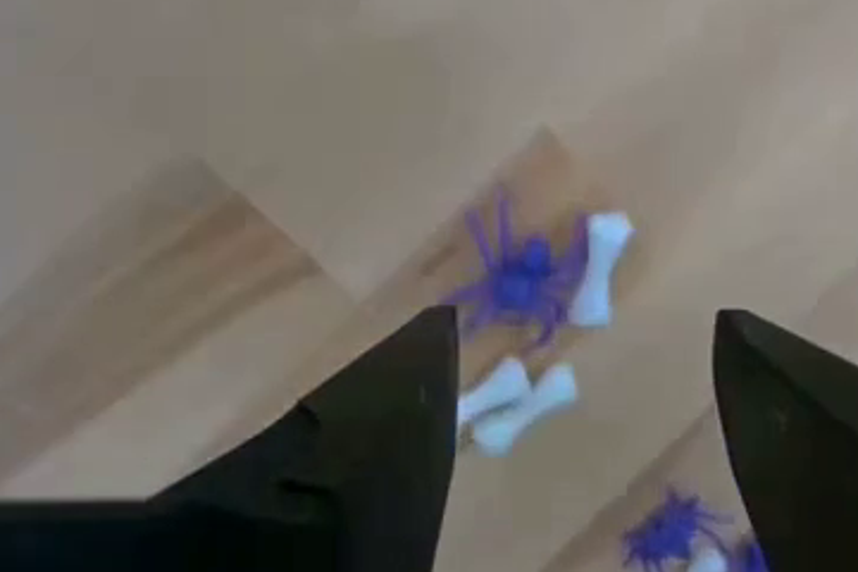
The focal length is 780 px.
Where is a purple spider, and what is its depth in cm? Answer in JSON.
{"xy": [658, 542], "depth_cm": 19.9}
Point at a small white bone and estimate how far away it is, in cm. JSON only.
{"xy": [711, 561], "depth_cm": 21.0}
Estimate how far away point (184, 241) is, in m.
0.130
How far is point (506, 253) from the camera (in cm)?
15.4
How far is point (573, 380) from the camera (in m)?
0.171
